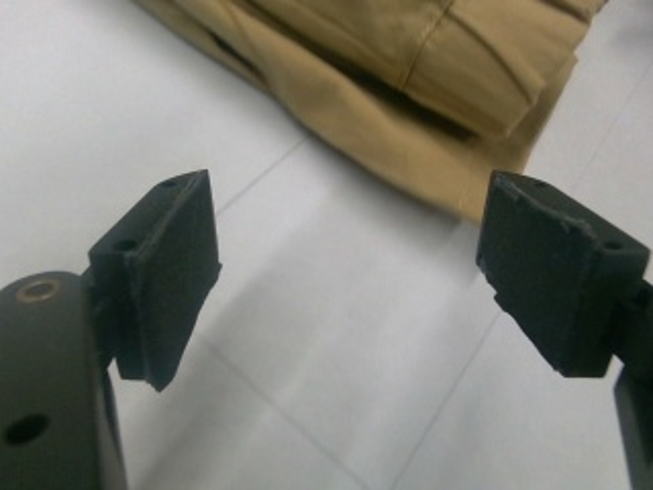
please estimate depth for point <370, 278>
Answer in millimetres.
About 146mm.
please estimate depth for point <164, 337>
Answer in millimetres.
About 81mm.
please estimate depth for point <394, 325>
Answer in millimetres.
About 141mm.
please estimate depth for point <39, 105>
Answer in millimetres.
About 151mm.
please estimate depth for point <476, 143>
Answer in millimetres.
About 177mm.
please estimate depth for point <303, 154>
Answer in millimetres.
About 164mm.
